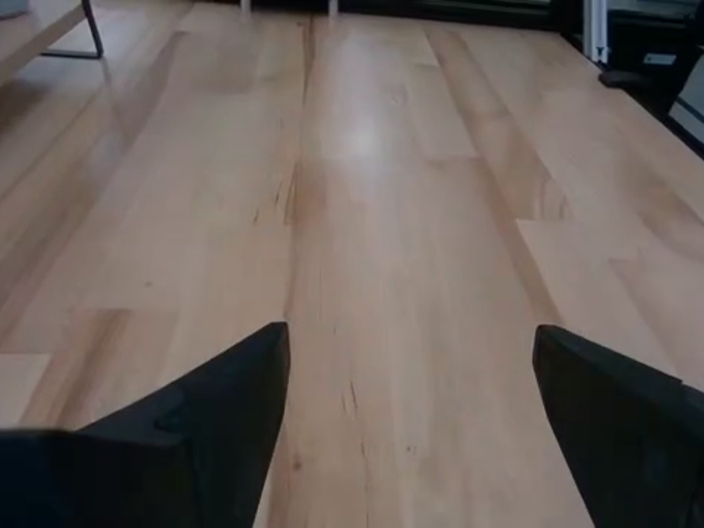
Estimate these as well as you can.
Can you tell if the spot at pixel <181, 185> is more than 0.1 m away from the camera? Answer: Yes
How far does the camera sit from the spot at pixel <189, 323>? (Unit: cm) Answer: The depth is 22.0 cm.
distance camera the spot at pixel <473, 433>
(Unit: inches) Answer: It's 7.3 in away.
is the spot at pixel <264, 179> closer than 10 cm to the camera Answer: No
